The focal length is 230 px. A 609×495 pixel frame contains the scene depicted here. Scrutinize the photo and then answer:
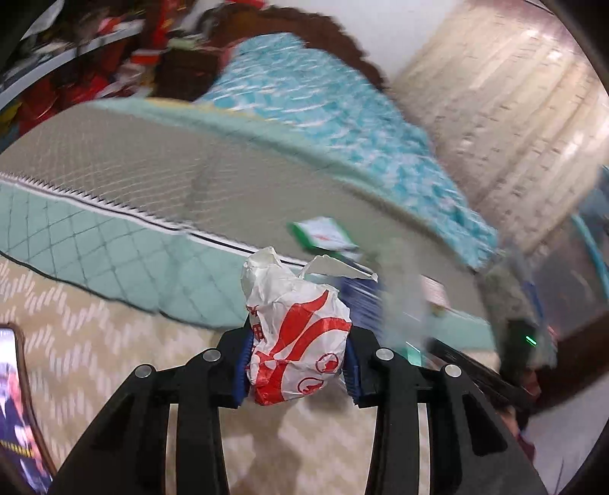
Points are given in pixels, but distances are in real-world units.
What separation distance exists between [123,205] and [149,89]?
1596 mm

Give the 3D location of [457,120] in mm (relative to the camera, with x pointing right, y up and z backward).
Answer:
(1148, 967, -1188)

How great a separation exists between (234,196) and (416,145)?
1.383m

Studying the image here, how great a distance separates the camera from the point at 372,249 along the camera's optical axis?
1.089ft

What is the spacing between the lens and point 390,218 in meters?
0.436

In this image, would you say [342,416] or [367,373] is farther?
[342,416]

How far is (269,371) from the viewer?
82 mm

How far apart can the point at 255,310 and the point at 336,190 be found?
0.333 metres

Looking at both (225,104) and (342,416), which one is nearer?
(342,416)

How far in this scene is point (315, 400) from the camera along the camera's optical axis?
160 millimetres

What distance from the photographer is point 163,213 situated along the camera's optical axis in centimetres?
19.1

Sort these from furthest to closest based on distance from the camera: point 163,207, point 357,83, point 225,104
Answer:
point 357,83 → point 225,104 → point 163,207

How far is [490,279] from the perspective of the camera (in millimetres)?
604

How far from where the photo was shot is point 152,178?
209 millimetres

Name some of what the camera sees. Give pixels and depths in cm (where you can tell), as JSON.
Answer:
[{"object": "crumpled white-and-red bag", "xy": [295, 335], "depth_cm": 8.9}, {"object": "bed", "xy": [95, 244]}, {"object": "green-and-white packet", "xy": [324, 236], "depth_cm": 28.5}]

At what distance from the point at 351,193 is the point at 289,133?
0.538ft

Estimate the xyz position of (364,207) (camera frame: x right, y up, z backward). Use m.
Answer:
(0.121, 0.086, -0.407)

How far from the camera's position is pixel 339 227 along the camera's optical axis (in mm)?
319
